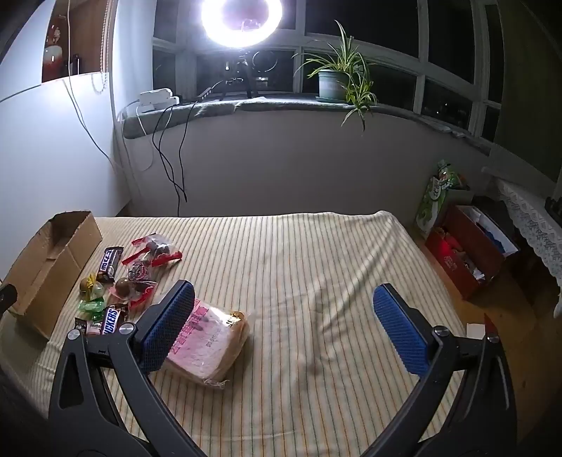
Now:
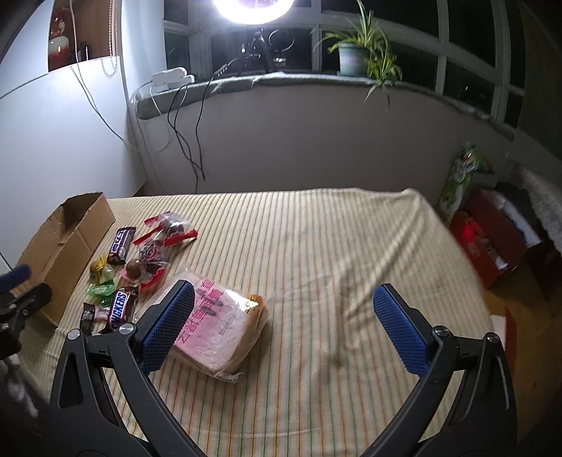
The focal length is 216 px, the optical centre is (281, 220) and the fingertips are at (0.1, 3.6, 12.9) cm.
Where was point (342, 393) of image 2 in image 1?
[320, 398]
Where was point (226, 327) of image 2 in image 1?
[212, 340]
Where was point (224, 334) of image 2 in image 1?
[210, 346]
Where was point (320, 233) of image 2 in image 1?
[296, 255]
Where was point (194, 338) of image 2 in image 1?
[184, 350]
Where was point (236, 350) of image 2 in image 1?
[222, 360]
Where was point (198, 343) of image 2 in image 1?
[187, 355]
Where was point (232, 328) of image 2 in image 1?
[218, 341]
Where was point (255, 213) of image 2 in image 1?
[235, 236]
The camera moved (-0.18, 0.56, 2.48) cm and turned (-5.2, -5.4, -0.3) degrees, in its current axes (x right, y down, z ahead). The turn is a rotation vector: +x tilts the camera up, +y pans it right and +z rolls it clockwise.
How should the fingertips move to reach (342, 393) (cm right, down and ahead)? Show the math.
Match in image 1: (320, 398)
Lens distortion: too large to triangulate
Depth ≈ 13.7 cm
Right of the camera ≈ 5.3 cm
Down from the camera ≈ 15.0 cm
Offset = (right, down, depth) − fingertips = (5.3, 15.0, 13.7) − (0.1, 3.6, 12.9) = (5.2, 11.4, 0.8) cm
Would the fingertips close on that exact spot? no
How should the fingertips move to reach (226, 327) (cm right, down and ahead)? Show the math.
Match in image 1: (212, 340)
Lens distortion: too large to triangulate
Depth ≈ 16.3 cm
Right of the camera ≈ -4.7 cm
Down from the camera ≈ 9.1 cm
Offset = (right, down, depth) − fingertips = (-4.7, 9.1, 16.3) − (0.1, 3.6, 12.9) = (-4.8, 5.5, 3.4) cm
Would the fingertips close on that exact spot? no
